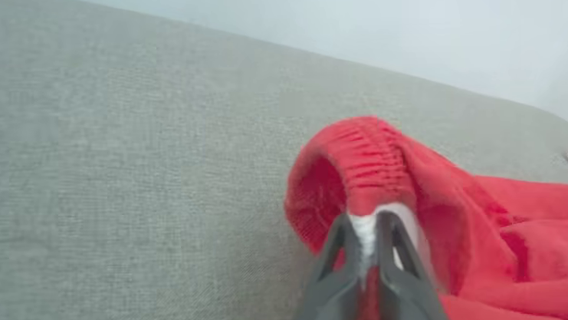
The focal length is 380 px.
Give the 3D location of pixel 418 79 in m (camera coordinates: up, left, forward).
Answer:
(0.101, -0.166, 0.451)

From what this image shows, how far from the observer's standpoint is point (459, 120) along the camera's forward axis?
38.9cm

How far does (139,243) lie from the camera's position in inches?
6.83

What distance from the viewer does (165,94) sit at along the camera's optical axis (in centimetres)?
26.0

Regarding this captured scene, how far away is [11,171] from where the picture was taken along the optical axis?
0.607 feet

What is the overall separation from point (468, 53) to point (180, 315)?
684 millimetres

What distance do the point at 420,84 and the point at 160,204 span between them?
0.35 meters

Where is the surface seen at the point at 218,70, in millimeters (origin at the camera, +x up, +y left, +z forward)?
(67, 48, 305)

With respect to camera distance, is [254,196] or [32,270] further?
[254,196]

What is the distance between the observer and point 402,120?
336 mm

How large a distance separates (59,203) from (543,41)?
816 mm

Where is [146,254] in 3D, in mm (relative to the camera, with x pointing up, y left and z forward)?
(-42, 60, 170)

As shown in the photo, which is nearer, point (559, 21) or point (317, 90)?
point (317, 90)

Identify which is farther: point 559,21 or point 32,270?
point 559,21

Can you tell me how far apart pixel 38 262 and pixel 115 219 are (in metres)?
0.03

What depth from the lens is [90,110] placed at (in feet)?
0.75

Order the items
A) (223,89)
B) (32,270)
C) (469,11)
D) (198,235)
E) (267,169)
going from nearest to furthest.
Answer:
1. (32,270)
2. (198,235)
3. (267,169)
4. (223,89)
5. (469,11)

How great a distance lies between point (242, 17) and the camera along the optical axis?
555 mm

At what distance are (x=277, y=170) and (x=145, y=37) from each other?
0.531 ft

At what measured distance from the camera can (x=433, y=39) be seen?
62.7 centimetres

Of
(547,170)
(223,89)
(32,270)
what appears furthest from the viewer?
(547,170)

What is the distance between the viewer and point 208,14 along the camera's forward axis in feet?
1.79

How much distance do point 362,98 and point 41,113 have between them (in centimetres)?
23.8
